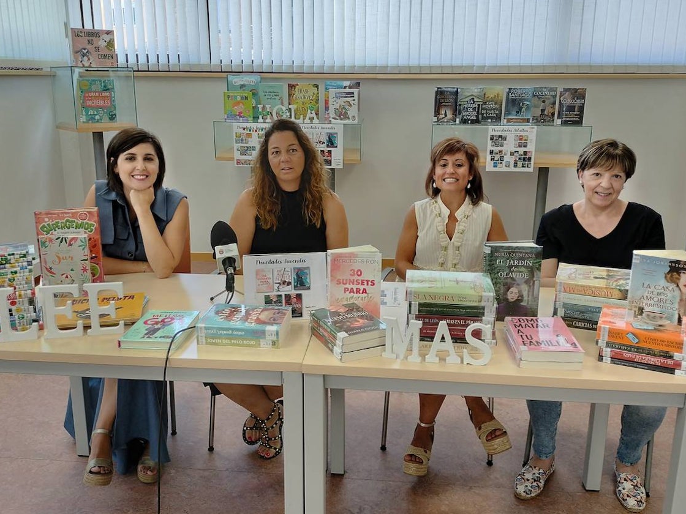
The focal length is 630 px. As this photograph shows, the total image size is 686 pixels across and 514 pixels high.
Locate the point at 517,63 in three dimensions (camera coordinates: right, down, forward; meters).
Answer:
(1.28, -1.42, 4.64)

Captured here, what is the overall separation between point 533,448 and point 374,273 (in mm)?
1014

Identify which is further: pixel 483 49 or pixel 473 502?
pixel 483 49

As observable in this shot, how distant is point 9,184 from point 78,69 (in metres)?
0.90

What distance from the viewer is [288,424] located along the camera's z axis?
1.68 meters

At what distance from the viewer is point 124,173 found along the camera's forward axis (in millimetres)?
2390

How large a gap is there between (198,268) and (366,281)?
344 centimetres

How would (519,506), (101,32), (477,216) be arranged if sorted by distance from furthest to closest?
(101,32), (477,216), (519,506)

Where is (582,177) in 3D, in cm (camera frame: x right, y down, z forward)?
(92, -31, 243)

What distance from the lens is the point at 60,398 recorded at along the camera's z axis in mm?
2917

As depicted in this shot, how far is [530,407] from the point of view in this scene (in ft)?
7.29

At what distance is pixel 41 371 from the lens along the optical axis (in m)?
1.70

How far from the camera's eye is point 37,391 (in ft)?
9.75

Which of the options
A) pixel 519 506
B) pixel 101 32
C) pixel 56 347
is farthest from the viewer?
pixel 101 32

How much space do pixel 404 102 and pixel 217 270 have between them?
289 cm

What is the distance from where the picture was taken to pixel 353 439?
2608 mm

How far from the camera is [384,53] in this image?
471 centimetres

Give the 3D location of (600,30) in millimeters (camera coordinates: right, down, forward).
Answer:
(1841, -1619, 4531)

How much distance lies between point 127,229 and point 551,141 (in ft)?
9.39

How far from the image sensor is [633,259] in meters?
1.63

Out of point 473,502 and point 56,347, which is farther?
point 473,502

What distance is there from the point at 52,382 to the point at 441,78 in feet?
10.9

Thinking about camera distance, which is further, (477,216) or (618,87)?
(618,87)
